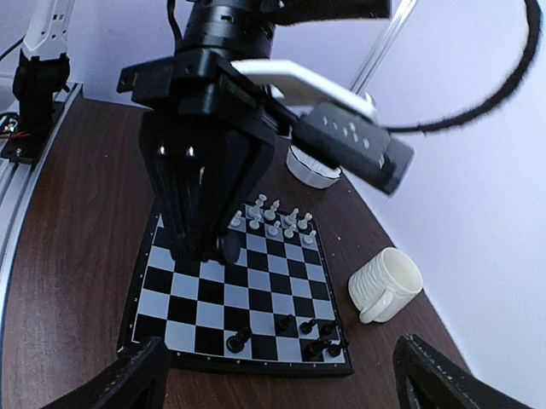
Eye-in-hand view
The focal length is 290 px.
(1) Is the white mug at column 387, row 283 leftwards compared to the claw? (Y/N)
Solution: N
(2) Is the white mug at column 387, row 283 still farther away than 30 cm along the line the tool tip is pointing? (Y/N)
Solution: N
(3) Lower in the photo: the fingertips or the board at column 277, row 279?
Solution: In the photo, the fingertips appear lower than the board at column 277, row 279.
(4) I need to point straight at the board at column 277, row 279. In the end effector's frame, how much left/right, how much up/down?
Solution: To line the gripper up with the board at column 277, row 279 in its own frame, it should move 0.2 cm left and 16.2 cm down.
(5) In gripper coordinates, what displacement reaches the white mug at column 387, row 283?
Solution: Move the gripper 15.8 cm right, 17.6 cm down and 24.6 cm forward.
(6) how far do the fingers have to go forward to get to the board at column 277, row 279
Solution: Around 24.7 cm forward.
